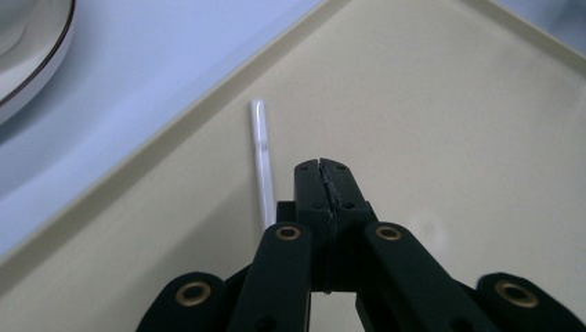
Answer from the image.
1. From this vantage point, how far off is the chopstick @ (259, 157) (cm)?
16.1 centimeters.
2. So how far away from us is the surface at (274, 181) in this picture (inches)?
About 6.2 inches from the camera.
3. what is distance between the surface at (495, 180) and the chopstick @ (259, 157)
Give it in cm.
Just about 14.0 centimeters.
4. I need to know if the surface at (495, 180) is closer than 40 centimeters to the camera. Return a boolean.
True
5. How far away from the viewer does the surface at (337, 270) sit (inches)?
Approximately 3.0 inches.
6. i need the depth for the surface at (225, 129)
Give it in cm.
It's 16.6 centimeters away.
